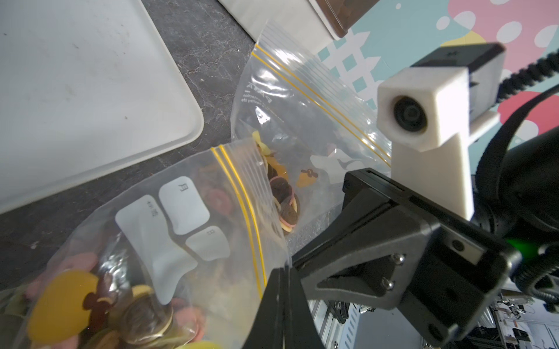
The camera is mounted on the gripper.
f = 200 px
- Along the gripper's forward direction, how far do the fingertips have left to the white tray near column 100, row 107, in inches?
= 4.8
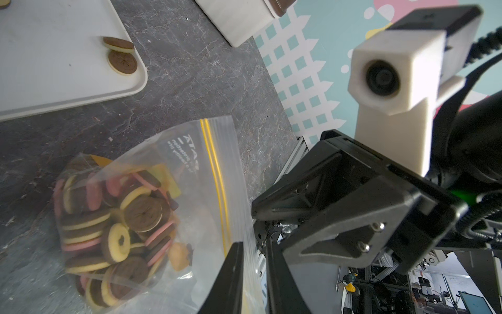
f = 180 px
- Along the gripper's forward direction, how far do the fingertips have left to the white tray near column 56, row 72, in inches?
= 5.3
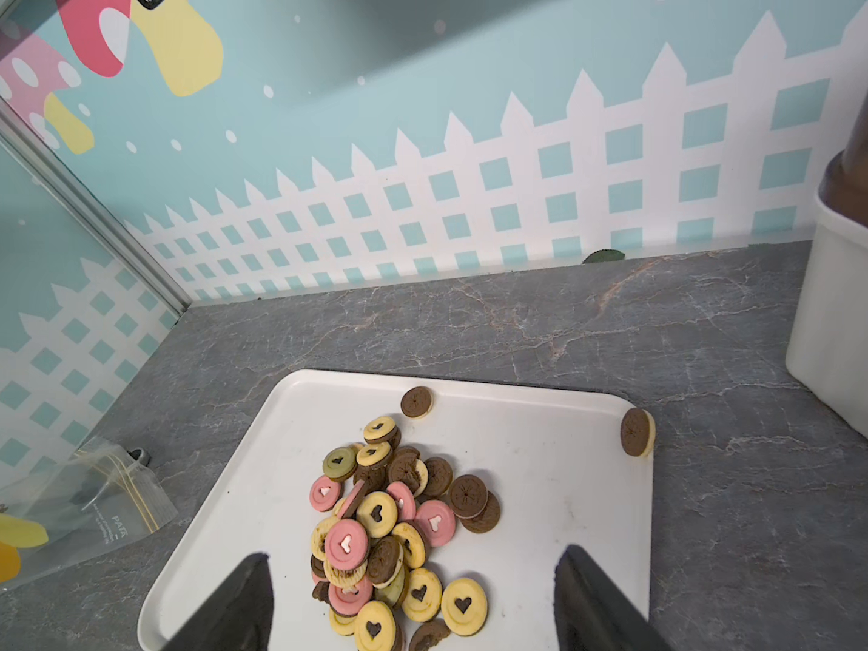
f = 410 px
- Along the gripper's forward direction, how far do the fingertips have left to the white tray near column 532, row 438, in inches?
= 8.0
